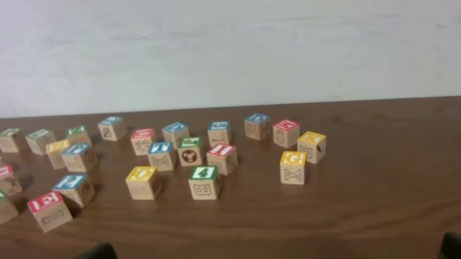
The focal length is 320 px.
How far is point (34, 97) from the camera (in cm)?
62.3
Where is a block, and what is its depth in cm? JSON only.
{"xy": [47, 207], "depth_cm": 34.0}
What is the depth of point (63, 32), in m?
0.559
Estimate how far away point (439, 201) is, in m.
0.353
